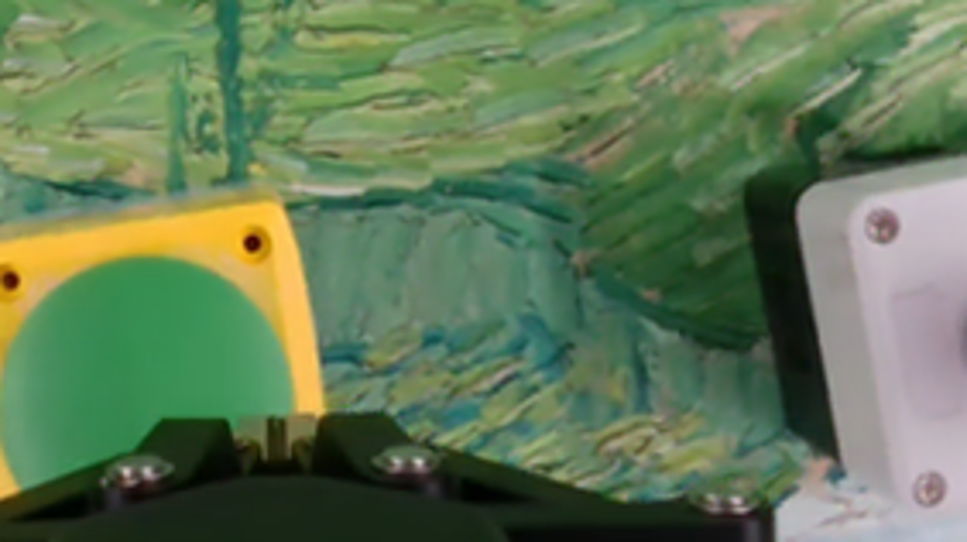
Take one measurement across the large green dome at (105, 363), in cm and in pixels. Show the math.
Real span: about 5.5 cm
Endpoints: (1, 394), (261, 319)
Span in the image = sqrt((261 - 1)^2 + (394 - 319)^2) = 271 px
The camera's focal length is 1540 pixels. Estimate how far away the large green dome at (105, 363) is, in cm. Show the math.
Depth = focal length * real span / span in the image = 1540 * 5.5 / 271 = 31.3 cm
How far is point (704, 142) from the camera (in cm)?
40.9
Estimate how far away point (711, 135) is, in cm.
40.9
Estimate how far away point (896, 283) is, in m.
0.343
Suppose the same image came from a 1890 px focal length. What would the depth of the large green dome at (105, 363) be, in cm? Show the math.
Depth = focal length * real span / span in the image = 1890 * 5.5 / 271 = 38.4 cm
